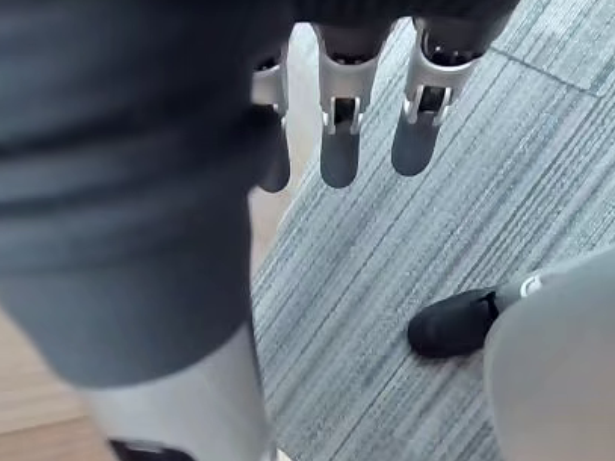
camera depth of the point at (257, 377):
6.8 cm
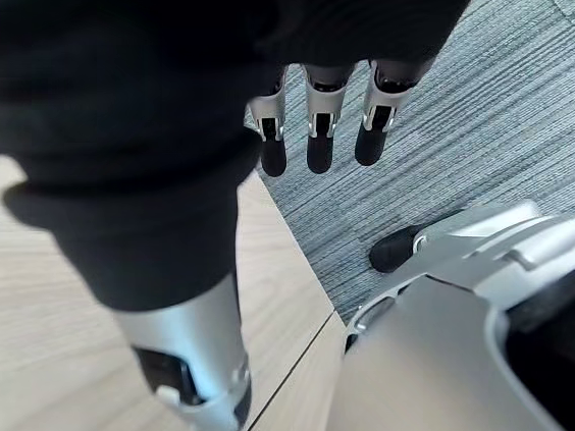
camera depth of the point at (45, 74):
3.7 cm
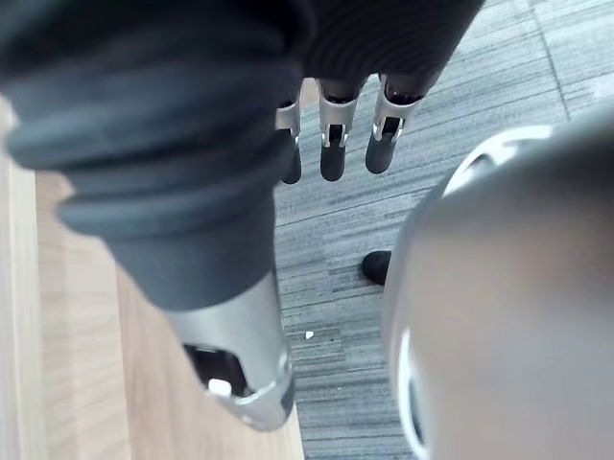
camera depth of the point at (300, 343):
60.1 cm
